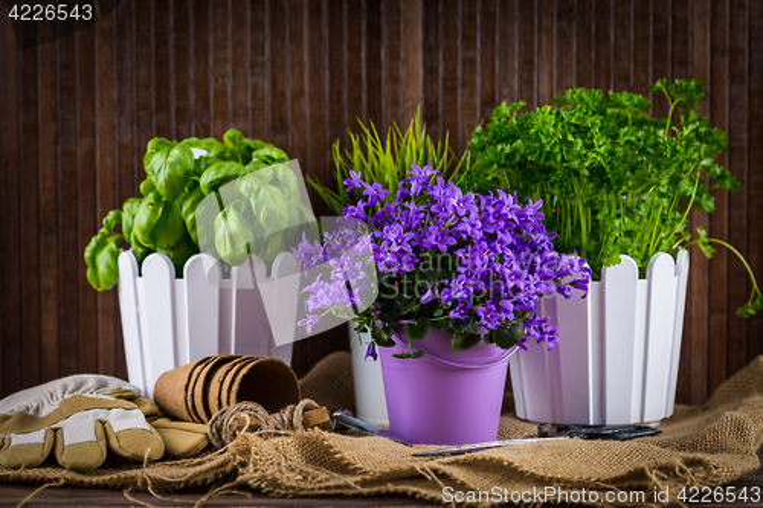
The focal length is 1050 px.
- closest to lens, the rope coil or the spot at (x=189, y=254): the rope coil
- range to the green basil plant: 103.4 centimetres
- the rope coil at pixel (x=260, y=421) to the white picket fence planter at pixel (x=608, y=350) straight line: 33.7 centimetres
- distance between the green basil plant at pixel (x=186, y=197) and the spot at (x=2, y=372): 36.5 centimetres
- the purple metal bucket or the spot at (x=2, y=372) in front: the purple metal bucket
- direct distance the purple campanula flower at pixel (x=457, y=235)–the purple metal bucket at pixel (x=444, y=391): 13.5 centimetres
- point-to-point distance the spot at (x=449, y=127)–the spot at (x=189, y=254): 35.9 centimetres
